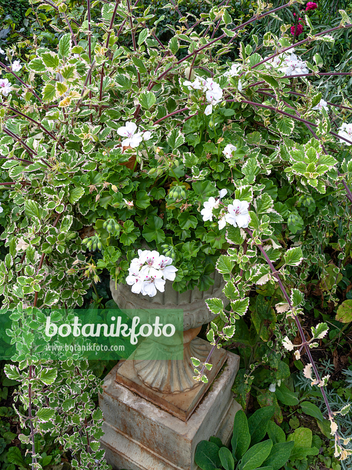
1. Estimate how far from the lens the flower cluster seen at (150, 272) is. Measure in cm.
About 108.4 cm.
2. Where along the depth axis is the spot at pixel (263, 205), counting from the camera in cm?
Depth: 109.3 cm.
3. Estimate the real-world distance between the spot at pixel (234, 133) and the flower cluster seen at (150, 272). Measure in cm.
About 40.7 cm, straight-line.
4. The spot at pixel (203, 193) is how far from the spot at pixel (263, 205) in cm?
Straight line: 13.6 cm.
5. How far away from the viewer does the spot at pixel (134, 275) sit in cm?
About 109.6 cm from the camera.
6. Report the depth value at the spot at pixel (203, 193). Measure in cm.
Roughly 113.0 cm from the viewpoint.
7. i need the depth for the spot at pixel (234, 133)
Measure in cm.
Maybe 122.6 cm.
